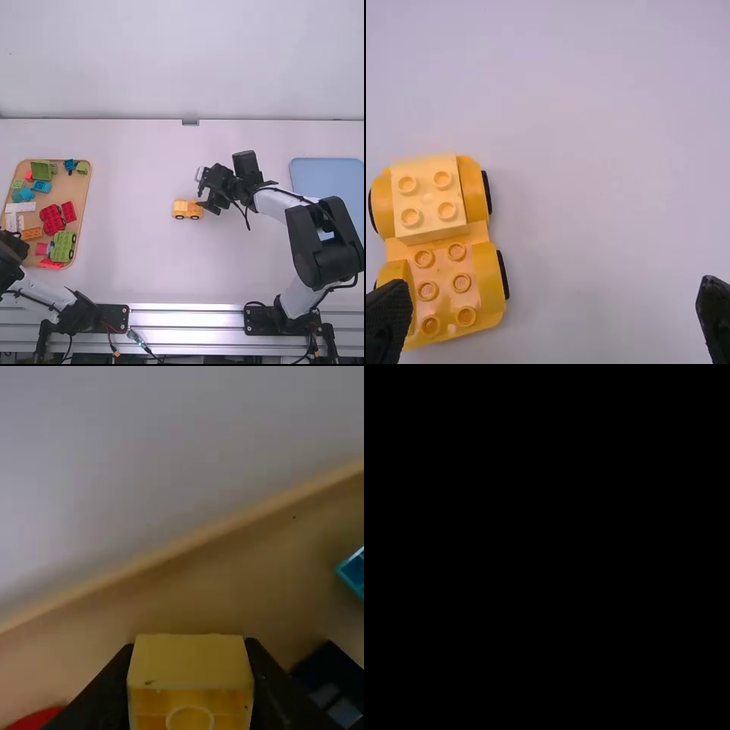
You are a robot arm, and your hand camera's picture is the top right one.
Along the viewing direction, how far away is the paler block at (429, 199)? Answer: 5.5 inches
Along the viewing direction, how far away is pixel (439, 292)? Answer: 5.6 inches
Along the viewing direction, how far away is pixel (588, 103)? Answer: 9.2 inches
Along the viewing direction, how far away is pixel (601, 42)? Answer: 10.4 inches
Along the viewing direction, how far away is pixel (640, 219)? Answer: 7.9 inches
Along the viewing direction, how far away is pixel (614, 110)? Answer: 9.2 inches
